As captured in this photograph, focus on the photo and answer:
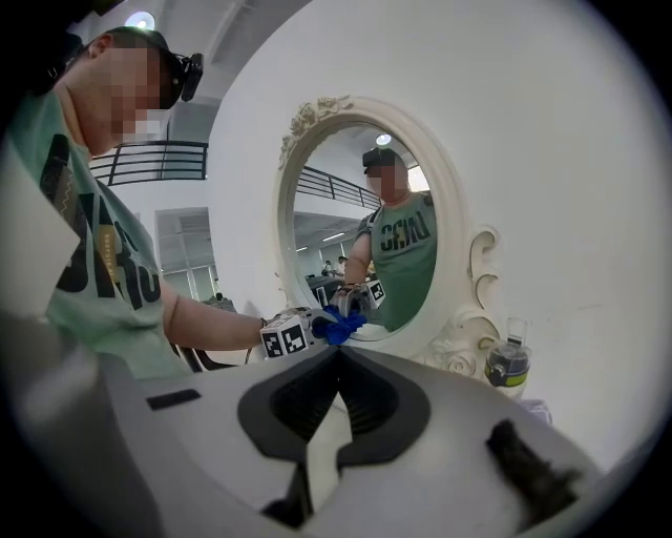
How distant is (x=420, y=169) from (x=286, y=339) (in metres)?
0.364

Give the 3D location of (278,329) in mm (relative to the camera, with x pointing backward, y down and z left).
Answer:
(-260, 106, 105)

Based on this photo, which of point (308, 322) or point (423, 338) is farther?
point (308, 322)

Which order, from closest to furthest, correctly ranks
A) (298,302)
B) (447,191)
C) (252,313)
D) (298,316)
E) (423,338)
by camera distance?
(447,191)
(423,338)
(298,316)
(298,302)
(252,313)

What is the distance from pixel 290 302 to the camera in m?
0.508

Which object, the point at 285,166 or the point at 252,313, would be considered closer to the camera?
the point at 285,166

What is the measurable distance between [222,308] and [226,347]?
1.807 ft

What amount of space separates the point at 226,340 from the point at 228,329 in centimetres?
2.9

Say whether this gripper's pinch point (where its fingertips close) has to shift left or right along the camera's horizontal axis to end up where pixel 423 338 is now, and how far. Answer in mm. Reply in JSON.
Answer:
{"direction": "right", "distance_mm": 157}

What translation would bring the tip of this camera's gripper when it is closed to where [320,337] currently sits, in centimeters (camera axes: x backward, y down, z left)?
(-25.7, 11.2, 3.6)

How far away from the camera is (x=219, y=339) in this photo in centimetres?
29.2

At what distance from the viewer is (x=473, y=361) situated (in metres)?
0.190

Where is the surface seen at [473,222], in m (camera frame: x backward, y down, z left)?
(-0.177, -0.065, -0.186)

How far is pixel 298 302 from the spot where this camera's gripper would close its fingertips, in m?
0.398

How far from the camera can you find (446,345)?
0.739ft

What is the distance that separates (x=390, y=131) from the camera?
22.5 centimetres

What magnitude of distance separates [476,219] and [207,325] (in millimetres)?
530

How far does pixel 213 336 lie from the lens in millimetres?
285

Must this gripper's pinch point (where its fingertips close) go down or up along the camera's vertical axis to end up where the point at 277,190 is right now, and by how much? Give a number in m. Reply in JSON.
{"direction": "up", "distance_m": 0.294}

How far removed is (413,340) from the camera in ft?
0.866

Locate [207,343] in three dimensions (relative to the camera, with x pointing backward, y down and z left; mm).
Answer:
(-279, 167, 295)

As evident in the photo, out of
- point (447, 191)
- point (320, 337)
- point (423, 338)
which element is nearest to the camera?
point (447, 191)

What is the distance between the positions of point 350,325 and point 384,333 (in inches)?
3.68

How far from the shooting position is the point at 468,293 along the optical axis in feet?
0.639

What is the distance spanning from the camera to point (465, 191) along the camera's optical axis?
0.182 metres

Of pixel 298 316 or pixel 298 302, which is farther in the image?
pixel 298 302

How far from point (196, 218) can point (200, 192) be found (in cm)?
47.2
